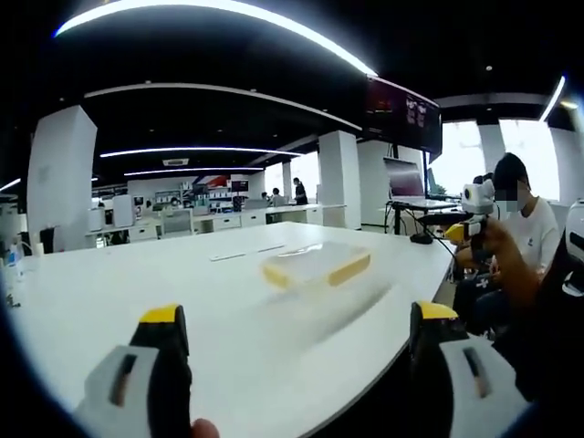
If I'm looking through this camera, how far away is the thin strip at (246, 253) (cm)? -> 67 cm
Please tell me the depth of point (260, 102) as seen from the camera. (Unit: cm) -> 307 cm
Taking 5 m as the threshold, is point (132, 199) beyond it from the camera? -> No
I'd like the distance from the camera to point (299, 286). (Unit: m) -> 0.25 m
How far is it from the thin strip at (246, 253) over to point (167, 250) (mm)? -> 382 mm
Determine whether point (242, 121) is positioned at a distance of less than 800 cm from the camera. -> Yes
